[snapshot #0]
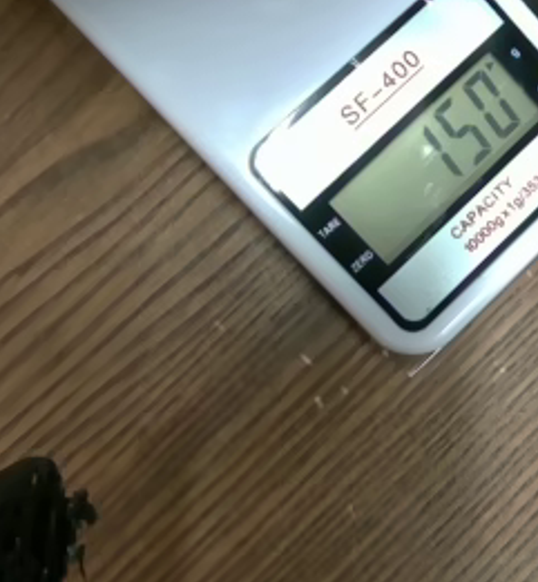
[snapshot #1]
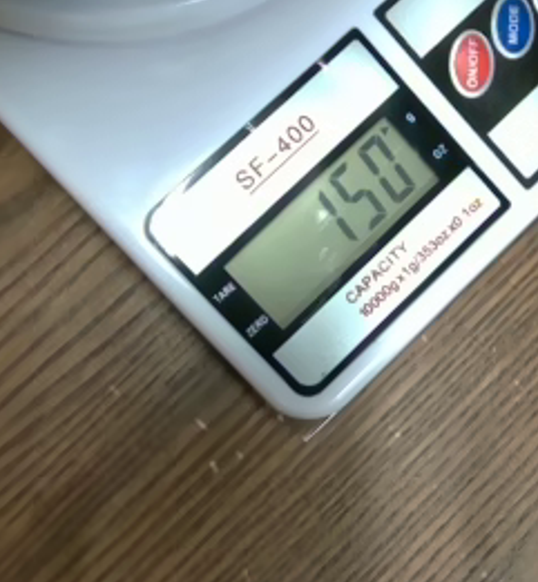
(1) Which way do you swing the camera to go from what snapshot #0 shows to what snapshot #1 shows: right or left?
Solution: right
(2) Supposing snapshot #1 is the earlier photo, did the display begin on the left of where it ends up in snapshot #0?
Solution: yes
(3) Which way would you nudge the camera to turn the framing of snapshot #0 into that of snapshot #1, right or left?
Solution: right
